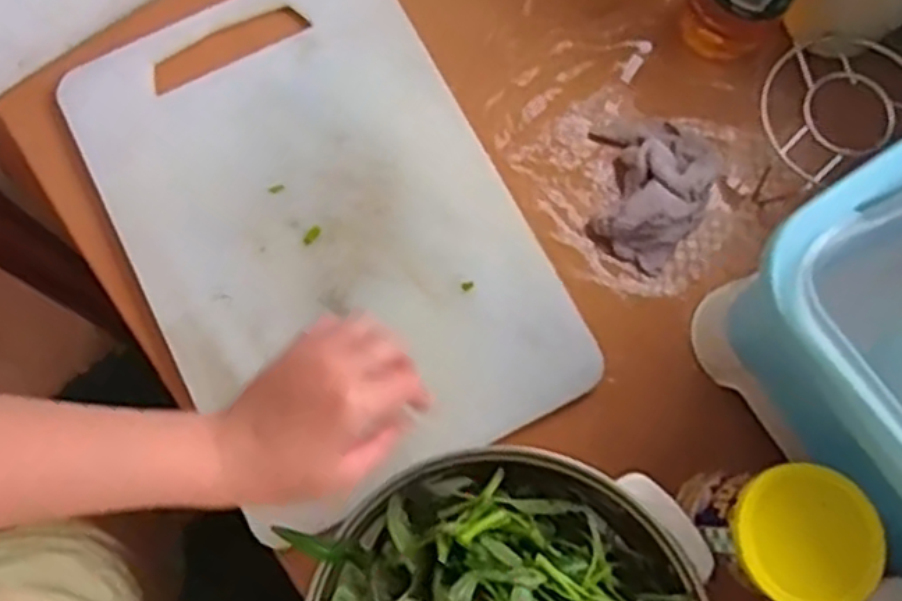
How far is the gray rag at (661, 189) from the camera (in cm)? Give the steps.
Endpoints: (652, 121), (652, 277)
True size ~ 11.1 cm
Size in pixels = 277 - 121 = 156 px
Focal length ~ 900 px
Depth = focal length * true size / size in pixels = 900 * 11.1 / 156 = 64.0 cm
